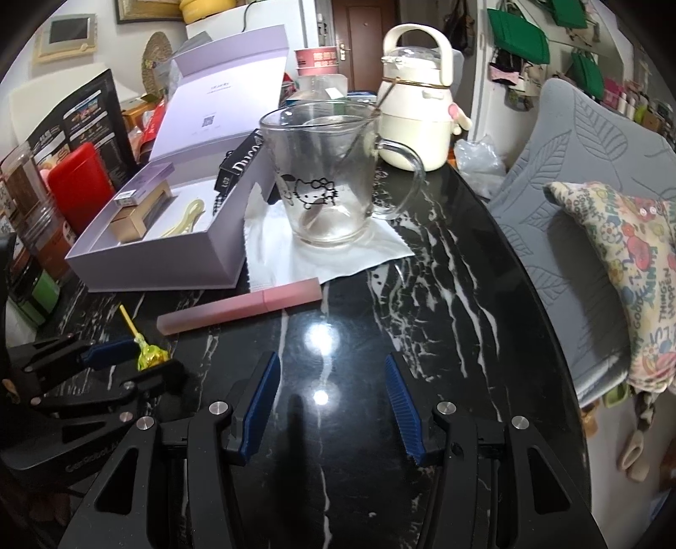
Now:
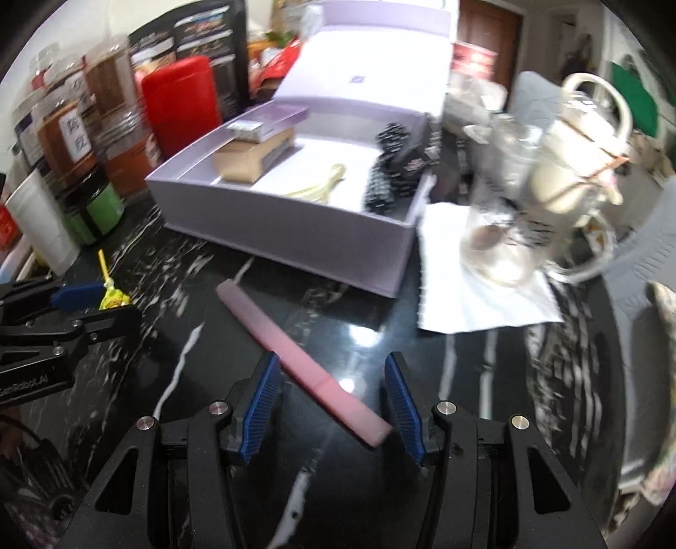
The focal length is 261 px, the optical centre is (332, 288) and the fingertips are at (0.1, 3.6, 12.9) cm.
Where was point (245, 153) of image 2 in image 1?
[128, 217]
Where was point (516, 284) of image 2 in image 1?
[349, 239]
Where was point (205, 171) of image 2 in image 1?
[108, 239]
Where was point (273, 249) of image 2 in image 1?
[157, 282]
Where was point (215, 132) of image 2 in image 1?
[108, 205]
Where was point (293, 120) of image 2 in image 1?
[162, 177]
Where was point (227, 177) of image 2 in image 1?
[124, 239]
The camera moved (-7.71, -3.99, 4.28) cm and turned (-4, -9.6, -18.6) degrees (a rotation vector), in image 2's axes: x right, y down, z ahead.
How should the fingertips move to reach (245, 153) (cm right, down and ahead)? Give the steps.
Match in image 1: (128, 217)
Lens distortion: too large to triangulate
Depth by eye ≈ 21.0 cm
Right of the camera ≈ -8.1 cm
Down from the camera ≈ -12.6 cm
From the fingertips = (right, down, depth) - fingertips = (-8.1, -12.6, 21.0) - (0.1, 3.6, 12.9) = (-8.2, -16.2, 8.1) cm
Between the fingers? no
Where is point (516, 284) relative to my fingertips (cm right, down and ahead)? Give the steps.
Match in image 1: (349, 239)
Lens distortion: too large to triangulate
Depth by eye ≈ 15.7 cm
Right of the camera ≈ 13.5 cm
Down from the camera ≈ -0.3 cm
From the fingertips = (right, down, depth) - fingertips = (13.5, -0.3, 15.7) - (0.1, 3.6, 12.9) = (13.4, -3.9, 2.8) cm
Between the fingers? no
